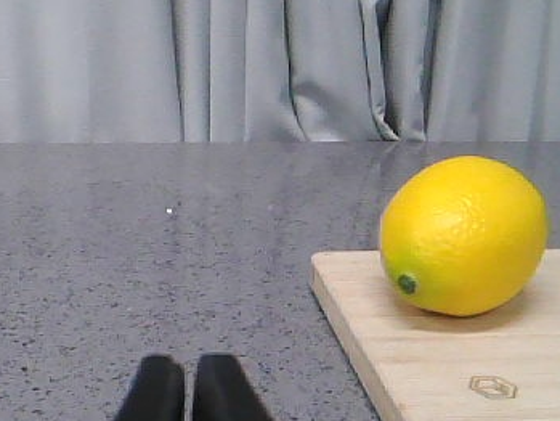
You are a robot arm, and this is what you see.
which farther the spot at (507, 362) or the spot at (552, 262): the spot at (552, 262)
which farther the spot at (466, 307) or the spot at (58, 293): the spot at (58, 293)
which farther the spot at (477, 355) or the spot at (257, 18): the spot at (257, 18)
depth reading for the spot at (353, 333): 35 centimetres
